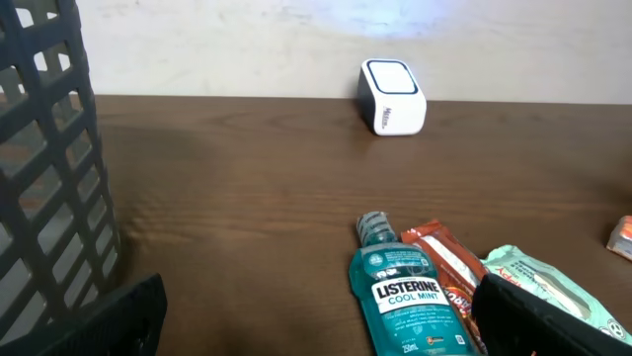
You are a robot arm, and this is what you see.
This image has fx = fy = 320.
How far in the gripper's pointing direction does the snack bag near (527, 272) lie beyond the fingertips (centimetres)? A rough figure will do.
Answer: 14 centimetres.
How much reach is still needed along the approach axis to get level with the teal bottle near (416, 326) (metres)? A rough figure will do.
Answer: 0.08 metres.
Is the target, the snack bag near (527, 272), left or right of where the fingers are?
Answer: Right.
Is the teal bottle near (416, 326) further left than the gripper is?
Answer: No.
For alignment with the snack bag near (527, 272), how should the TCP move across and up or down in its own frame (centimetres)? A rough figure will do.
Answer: 18 centimetres to the right, 12 centimetres down.
